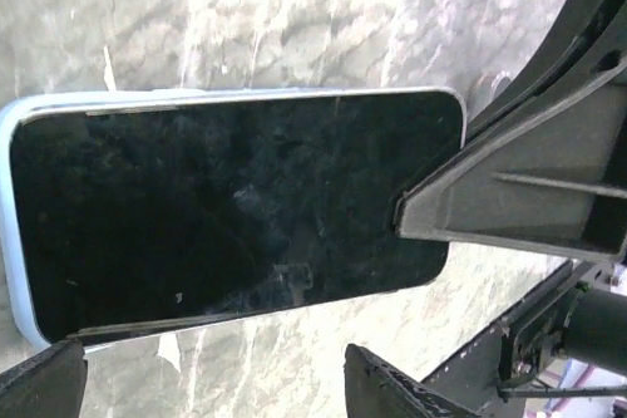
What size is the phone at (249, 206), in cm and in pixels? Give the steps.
Physical size ≈ 12.7 cm
Endpoints: (0, 225), (398, 196)
Size in pixels = sqrt((398 - 0)^2 + (225 - 196)^2) = 399 px
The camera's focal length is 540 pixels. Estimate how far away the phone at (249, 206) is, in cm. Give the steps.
Depth = focal length * physical size / size in pixels = 540 * 12.7 / 399 = 17.2 cm
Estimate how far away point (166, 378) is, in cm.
20.8
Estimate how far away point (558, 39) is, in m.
0.193
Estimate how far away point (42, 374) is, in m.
0.117
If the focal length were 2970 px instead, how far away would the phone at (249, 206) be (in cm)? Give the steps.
Depth = focal length * physical size / size in pixels = 2970 * 12.7 / 399 = 94.5 cm
